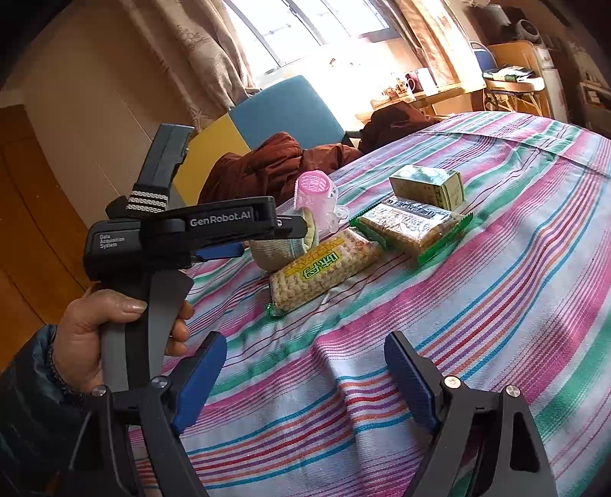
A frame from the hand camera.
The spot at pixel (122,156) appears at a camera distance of 0.957 m.
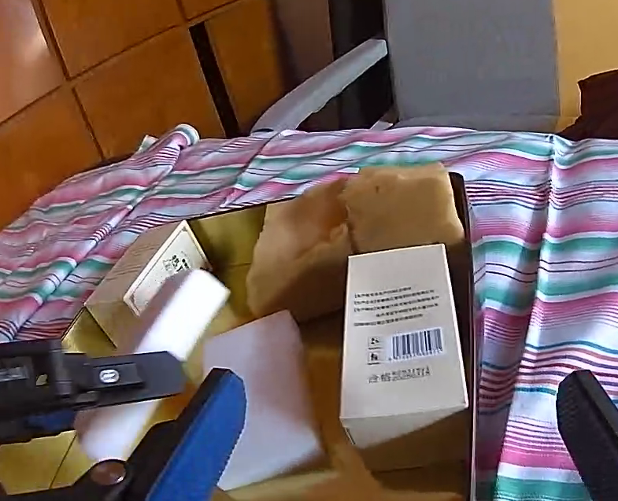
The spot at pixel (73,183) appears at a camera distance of 0.778 m.
